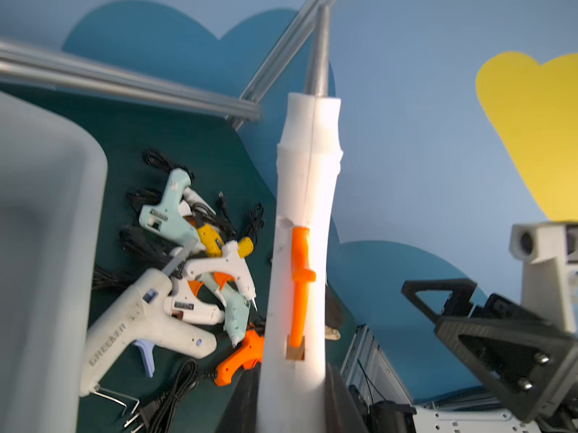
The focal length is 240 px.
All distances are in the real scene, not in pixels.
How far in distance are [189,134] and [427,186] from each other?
56.6 centimetres

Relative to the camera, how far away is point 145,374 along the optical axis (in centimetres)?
29.8

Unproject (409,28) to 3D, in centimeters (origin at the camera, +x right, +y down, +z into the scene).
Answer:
(25.0, -36.3, 52.1)

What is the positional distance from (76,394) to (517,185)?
2.384 feet

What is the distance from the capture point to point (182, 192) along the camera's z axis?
0.43 meters

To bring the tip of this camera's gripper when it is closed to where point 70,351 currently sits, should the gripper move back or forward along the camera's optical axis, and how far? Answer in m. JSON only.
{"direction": "forward", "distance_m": 0.088}

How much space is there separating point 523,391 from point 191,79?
0.67m

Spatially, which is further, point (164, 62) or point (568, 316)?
point (164, 62)

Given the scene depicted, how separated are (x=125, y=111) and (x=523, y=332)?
62.6 cm

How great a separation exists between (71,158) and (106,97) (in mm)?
269

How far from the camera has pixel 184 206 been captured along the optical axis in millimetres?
423

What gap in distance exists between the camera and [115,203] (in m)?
0.38

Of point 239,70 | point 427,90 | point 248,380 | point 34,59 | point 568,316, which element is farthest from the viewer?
point 239,70

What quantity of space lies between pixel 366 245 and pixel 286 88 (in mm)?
448

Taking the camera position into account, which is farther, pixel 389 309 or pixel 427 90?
pixel 389 309

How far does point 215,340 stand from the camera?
1.177 feet

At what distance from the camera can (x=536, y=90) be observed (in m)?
0.45

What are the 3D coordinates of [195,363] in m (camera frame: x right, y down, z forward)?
(-0.130, 0.193, 0.333)

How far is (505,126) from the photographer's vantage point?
1.580 ft

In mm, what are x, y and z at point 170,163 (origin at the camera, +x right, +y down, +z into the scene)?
(-222, -91, 471)

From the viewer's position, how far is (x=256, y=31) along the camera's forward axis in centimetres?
54.9

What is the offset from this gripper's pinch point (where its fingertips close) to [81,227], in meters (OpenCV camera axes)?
(-0.190, -0.047, 0.134)

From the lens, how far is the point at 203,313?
374 mm

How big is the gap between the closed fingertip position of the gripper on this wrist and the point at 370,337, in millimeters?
708

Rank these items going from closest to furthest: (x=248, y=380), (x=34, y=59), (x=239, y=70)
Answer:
(x=248, y=380) → (x=34, y=59) → (x=239, y=70)

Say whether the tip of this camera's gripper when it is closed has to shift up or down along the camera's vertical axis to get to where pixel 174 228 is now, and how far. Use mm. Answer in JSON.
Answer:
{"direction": "up", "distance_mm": 37}

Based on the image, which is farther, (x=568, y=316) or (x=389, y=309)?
(x=389, y=309)
